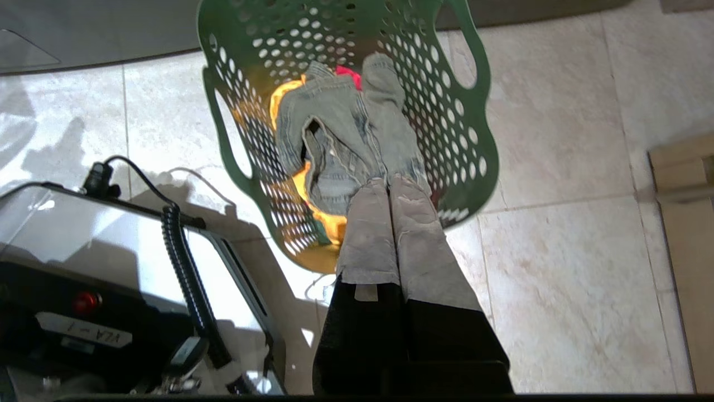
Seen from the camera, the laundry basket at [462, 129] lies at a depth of 47.3 cm.
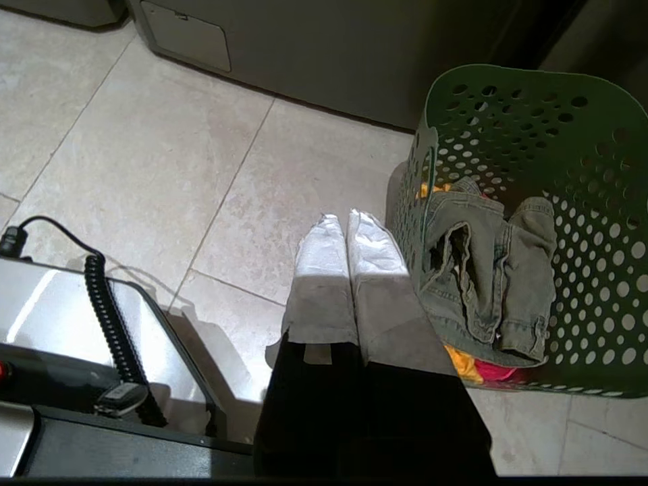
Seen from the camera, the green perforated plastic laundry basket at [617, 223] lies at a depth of 57.1 cm.
